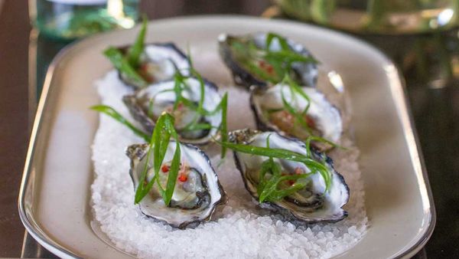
**distance from camera to the sliced spring onion @ column 120, row 119? Roughly is fine.**
736 millimeters

**Say the depth of the green herb garnish @ column 275, row 170. Roughly is fine.**
671 millimeters

**How far is the oyster @ column 302, row 198 from me, looking through this camera? Roughly is fine.**
660 millimeters

**longest dimension the oyster @ column 302, row 198
Roughly is fine.**
77 millimeters

